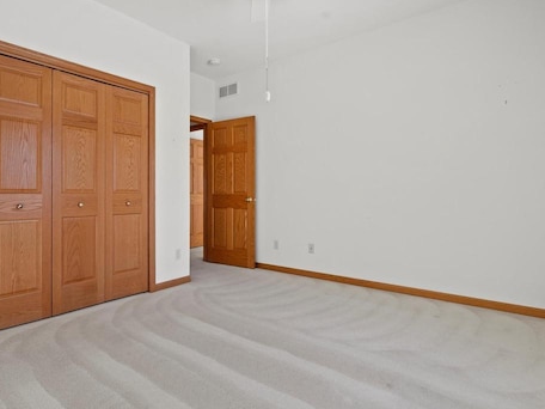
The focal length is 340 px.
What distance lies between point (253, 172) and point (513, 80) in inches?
116

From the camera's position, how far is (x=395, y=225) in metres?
3.81

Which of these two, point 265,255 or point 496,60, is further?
point 265,255

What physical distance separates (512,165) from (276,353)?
8.69 feet

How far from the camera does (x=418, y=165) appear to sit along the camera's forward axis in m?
3.65

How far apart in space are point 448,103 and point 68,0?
3.67 metres

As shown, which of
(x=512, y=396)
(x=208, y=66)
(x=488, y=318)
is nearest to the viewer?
(x=512, y=396)

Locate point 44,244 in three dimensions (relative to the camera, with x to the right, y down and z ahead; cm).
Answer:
(-192, 34, 266)

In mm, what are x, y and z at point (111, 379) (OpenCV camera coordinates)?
(-907, 981, 1831)

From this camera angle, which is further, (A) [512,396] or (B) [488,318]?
(B) [488,318]

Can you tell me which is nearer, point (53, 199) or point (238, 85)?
point (53, 199)

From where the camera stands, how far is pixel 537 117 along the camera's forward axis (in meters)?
3.10

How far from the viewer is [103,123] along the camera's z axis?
10.0 feet

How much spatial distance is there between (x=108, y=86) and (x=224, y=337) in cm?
254

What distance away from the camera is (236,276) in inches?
169

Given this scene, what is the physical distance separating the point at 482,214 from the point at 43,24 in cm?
423

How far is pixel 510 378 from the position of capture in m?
2.09

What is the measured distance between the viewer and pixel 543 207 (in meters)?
3.11

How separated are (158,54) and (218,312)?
280cm

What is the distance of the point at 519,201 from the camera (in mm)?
3192

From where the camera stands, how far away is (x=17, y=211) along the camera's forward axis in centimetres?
247

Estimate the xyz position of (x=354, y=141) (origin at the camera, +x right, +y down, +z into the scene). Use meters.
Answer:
(0.94, -0.74, 4.04)

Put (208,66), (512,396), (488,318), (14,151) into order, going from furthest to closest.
(208,66), (488,318), (14,151), (512,396)
